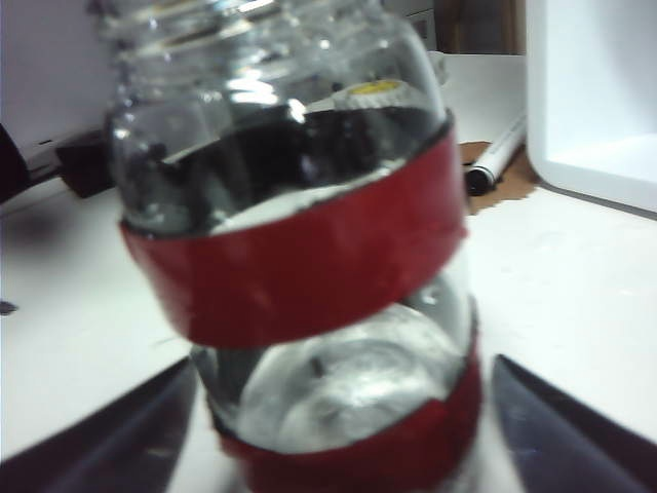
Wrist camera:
Relative to the camera, is point (72, 256) farther off than point (529, 61)? Return a boolean. true
Which is nearer to the camera, would you say: point (604, 280) or point (589, 209)? point (604, 280)
Along the viewing direction, how far away is point (629, 87)? 21.7 cm
Point (579, 24) and point (589, 209): distance? 8.0 cm
Tell me if point (532, 279) is beyond 9 cm from the camera. Return a boolean. true
what is distance of point (579, 24) to the camera 20.1 cm
